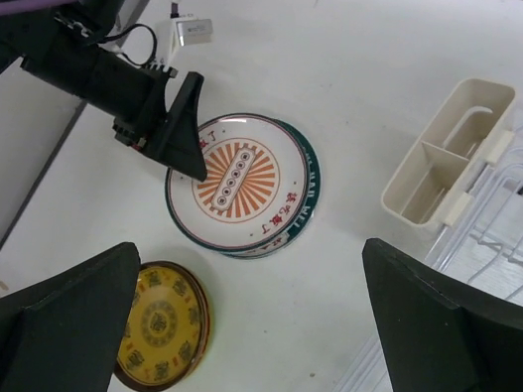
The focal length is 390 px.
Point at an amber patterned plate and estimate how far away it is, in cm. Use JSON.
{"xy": [159, 326], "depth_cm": 47.1}
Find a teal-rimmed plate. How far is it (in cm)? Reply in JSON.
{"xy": [314, 175], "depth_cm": 46.7}
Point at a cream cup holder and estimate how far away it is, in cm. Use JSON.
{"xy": [447, 165], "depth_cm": 29.8}
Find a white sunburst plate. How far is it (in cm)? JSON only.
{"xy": [233, 180], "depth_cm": 50.6}
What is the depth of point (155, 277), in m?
0.49
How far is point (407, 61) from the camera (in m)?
0.46
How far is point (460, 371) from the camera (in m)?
0.07
